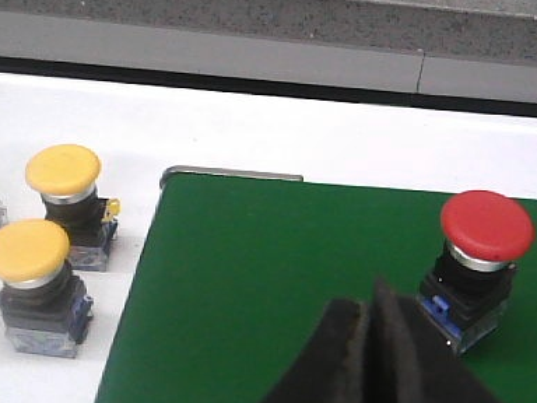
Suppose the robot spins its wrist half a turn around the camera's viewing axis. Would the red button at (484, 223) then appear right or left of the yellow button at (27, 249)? left
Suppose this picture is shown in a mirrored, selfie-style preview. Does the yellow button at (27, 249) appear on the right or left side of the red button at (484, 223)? right
